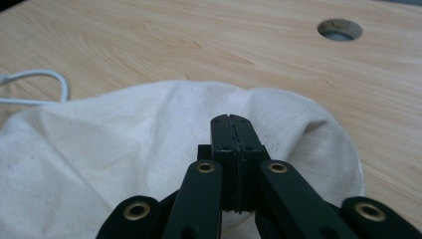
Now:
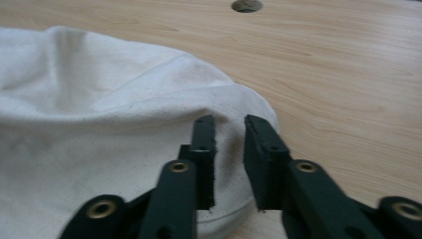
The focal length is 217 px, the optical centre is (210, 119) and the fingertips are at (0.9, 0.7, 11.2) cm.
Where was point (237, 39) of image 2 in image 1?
[336, 85]
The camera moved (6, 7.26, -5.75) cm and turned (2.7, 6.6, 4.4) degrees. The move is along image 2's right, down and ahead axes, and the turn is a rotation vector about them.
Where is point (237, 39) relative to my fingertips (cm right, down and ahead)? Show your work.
In image 1: (336, 85)
Lens distortion: small
Without the rotation = (336, 85) rotated by (-2.7, -6.6, -4.4) degrees = (301, 89)
Shift in x = 301 - 237 = 64 px
Pixels from centre = 301 - 210 = 91 px
Depth = (focal length * move right - pixels from centre * move ahead) / shift = (217 * 6 - 91 * (-5.75)) / 64 = (1302 - (-523.25)) / 64 = 1825.25 / 64 = 28.5 cm
Right of the camera = (x - centre x) * depth / focal length = (237 - 210) * 28.5 / 217 = 3.5 cm
Down from the camera = (y - centre y) * depth / focal length = (39 - 119) * 28.5 / 217 = -10.5 cm
From the fingertips = (right, down, depth) - fingertips = (3.5, -10.5, 28.5) - (0.9, 0.7, 11.2) = (2.6, -11.2, 17.3) cm
If I closed now, would that point be between the fingertips? no
